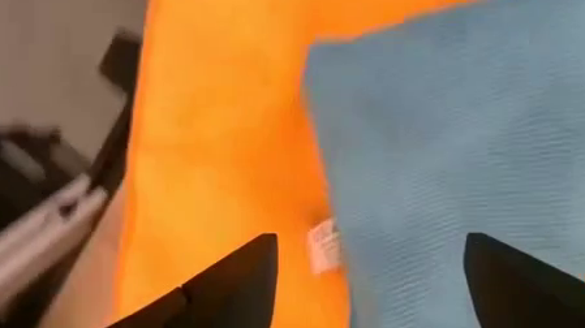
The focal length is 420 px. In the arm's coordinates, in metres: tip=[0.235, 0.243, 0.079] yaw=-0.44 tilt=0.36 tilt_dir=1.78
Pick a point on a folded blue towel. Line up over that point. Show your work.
Folded blue towel: at (471, 163)
Where the gripper would land: (393, 219)
Offset right in the image ≈ 0.027 m
Offset up in the image ≈ 0.020 m
Image right, in the arm's axes = (cos(yaw), sin(yaw)) = (cos(-0.44), sin(-0.44)) = (0.905, -0.426)
Image up, in the arm's axes = (-sin(yaw), cos(yaw)) = (0.426, 0.905)
Move = offset right × image right + offset up × image up = 0.027 × (0.905, -0.426) + 0.020 × (0.426, 0.905) = (0.033, 0.007) m
Target = tip + move = (0.235, 0.243) + (0.033, 0.007) = (0.268, 0.250) m
Distance to move = √(0.033² + 0.007²) = 0.034 m
Already lined up (within 0.02 m)? 0.034 ≥ 0.02, so no
